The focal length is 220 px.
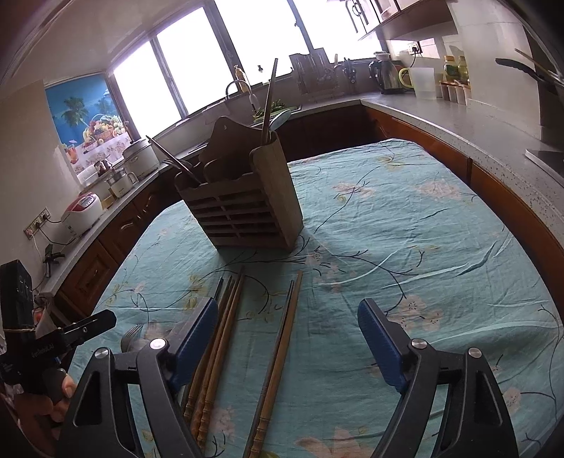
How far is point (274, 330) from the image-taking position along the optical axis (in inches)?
7.57

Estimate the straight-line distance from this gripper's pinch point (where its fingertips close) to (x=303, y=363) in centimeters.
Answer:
7.2

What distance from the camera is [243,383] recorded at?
0.517ft

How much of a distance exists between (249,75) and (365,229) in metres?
1.758

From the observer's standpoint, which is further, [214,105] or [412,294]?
[214,105]

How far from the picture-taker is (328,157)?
46.9cm

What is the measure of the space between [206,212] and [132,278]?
0.827 ft

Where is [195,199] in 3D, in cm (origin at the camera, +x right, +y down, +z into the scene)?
(-12.1, -5.5, 26.9)

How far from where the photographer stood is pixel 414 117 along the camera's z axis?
0.427 meters

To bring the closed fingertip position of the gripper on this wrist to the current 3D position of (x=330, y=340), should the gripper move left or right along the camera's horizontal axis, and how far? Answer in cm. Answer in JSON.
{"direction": "right", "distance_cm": 3.6}

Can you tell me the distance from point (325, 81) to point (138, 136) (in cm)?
188.3

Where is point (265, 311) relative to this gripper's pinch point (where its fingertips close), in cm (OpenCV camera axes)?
(-2.2, 3.6, 8.4)

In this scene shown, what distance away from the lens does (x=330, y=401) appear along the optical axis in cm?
12.6

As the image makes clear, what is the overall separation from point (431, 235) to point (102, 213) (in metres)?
1.575

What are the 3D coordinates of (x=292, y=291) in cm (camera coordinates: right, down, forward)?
(0.6, 5.3, 22.2)

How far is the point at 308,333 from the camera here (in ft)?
0.585

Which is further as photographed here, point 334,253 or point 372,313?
point 334,253

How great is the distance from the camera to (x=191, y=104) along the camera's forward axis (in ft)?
5.103

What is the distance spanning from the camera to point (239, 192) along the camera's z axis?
0.233 m

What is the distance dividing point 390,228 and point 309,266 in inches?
4.28

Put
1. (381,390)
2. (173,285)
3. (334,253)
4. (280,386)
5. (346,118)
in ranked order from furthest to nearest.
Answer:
1. (346,118)
2. (173,285)
3. (334,253)
4. (280,386)
5. (381,390)

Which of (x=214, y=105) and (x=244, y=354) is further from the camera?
(x=214, y=105)

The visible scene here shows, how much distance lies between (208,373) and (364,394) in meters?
0.139

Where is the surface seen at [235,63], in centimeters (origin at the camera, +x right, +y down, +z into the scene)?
(-41.4, -143.8, 128.2)

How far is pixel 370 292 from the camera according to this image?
188 millimetres

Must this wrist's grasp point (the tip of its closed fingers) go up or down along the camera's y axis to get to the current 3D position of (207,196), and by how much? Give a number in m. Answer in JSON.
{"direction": "up", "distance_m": 0.092}

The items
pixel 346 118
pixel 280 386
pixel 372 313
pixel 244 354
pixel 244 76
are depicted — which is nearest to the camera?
pixel 372 313
